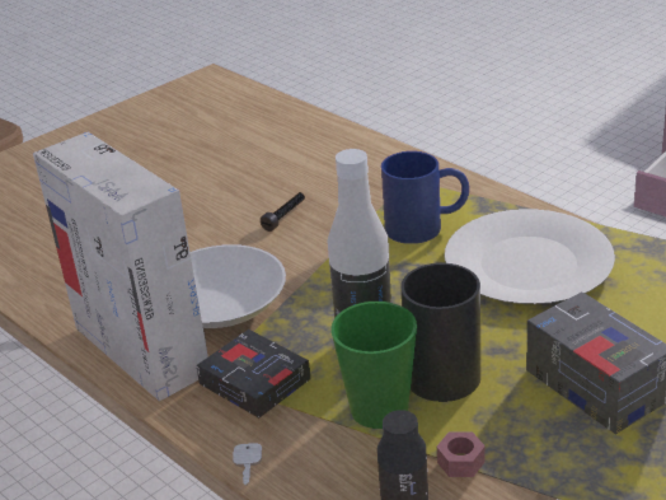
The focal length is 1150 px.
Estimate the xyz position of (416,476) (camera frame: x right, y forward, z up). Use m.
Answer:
(0.071, 0.984, -0.194)

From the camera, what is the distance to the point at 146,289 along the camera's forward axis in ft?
3.626

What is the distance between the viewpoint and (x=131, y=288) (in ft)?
3.626

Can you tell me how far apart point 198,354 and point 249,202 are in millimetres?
353

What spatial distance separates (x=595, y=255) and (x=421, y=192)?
0.214m

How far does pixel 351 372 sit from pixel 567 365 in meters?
0.211

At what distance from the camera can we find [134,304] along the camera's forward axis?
1118mm

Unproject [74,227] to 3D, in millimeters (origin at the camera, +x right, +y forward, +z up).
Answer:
(-256, 1160, 23)

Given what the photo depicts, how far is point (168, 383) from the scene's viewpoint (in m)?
1.171

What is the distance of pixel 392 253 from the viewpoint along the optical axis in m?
1.365

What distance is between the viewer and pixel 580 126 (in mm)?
2890

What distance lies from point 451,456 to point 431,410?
9.0 centimetres

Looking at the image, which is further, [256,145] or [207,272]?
[256,145]

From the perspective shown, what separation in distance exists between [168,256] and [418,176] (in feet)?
1.331

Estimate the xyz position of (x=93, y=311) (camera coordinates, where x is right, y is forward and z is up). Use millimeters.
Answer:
(-250, 1218, -64)

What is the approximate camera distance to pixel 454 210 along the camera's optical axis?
1393 millimetres

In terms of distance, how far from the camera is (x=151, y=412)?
3.814 feet

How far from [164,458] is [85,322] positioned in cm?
79.5

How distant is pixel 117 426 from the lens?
2.075m
